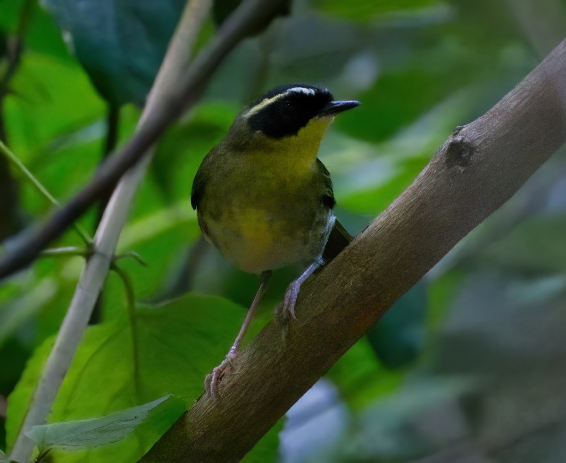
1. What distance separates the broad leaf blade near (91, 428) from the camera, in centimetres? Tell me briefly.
The depth of the broad leaf blade near (91, 428) is 27.6 centimetres.
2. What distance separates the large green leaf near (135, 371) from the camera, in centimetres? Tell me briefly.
The depth of the large green leaf near (135, 371) is 32.4 centimetres.
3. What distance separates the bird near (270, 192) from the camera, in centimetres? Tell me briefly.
The depth of the bird near (270, 192) is 33.3 centimetres.
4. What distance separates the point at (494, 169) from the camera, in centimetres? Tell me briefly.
The depth of the point at (494, 169) is 26.4 centimetres.
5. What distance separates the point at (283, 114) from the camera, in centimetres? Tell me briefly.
The depth of the point at (283, 114) is 33.9 centimetres.
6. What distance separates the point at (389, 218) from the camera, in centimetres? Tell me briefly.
The depth of the point at (389, 218) is 27.8 centimetres.
